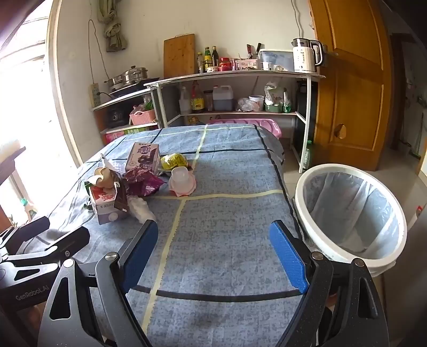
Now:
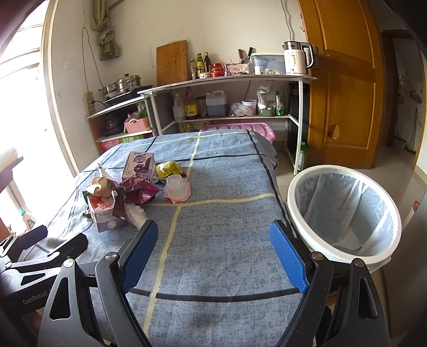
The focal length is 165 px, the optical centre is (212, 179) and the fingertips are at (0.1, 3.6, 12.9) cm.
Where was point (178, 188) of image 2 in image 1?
[183, 180]
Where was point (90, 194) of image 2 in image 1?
[92, 184]
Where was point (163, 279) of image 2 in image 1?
[164, 275]
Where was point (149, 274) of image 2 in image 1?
[150, 270]
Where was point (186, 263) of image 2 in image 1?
[189, 259]
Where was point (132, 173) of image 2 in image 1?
[135, 164]
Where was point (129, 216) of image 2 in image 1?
[131, 208]
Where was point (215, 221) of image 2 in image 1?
[220, 216]
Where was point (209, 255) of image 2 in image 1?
[213, 252]
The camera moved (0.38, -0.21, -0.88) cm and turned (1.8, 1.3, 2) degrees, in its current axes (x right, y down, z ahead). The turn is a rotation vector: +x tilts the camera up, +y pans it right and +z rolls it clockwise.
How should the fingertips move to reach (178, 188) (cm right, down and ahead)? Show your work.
In image 1: (183, 180)
Lens distortion: small
With the camera's turn undone = (183, 180) rotated by (-1.8, -1.3, -2) degrees = (179, 186)
Parallax in y = 186 − 188 = -2 px, too small to triangulate
Depth ≈ 26.9 cm
Right of the camera = (x − centre x) × depth / focal length = (178 − 212) × 26.9 / 165 = -5.5 cm
Down from the camera = (y − centre y) × depth / focal length = (188 − 179) × 26.9 / 165 = 1.5 cm
Offset = (right, down, depth) − fingertips = (-5.5, 1.5, 26.9) − (0.1, 3.6, 12.9) = (-5.6, -2.1, 14.0) cm
Would the fingertips close on that exact spot? no
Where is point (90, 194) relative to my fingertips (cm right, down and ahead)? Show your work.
In image 1: (92, 184)
Lens distortion: too large to triangulate
Depth ≈ 23.9 cm
Right of the camera ≈ -22.2 cm
Down from the camera ≈ 2.7 cm
Offset = (right, down, depth) − fingertips = (-22.2, 2.7, 23.9) − (0.1, 3.6, 12.9) = (-22.3, -0.9, 11.0) cm
Would the fingertips close on that exact spot? no
